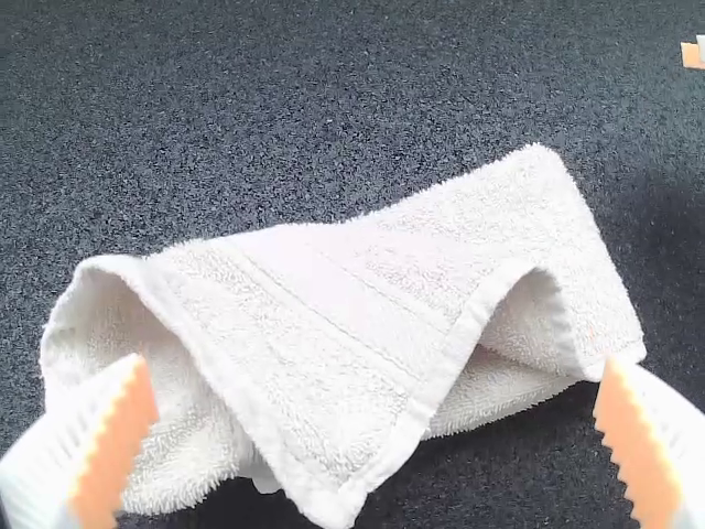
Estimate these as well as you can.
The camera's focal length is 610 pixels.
Along the camera's viewing axis, the towel near (331, 309) is 20.1 centimetres out.
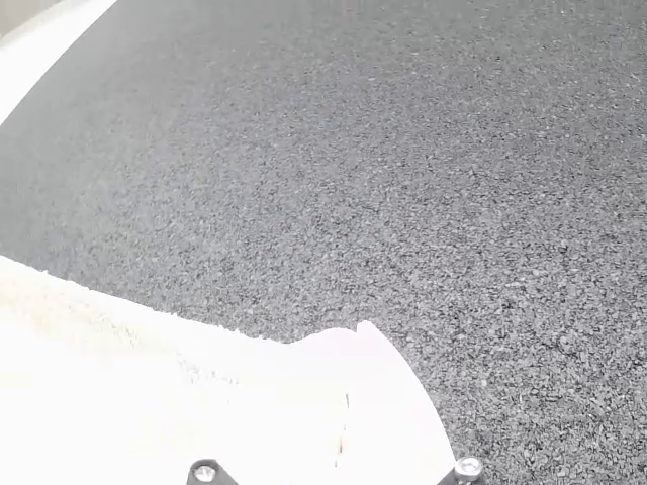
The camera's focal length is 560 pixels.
Along the camera's viewing axis, pixel (499, 67) is 27.4 centimetres out.
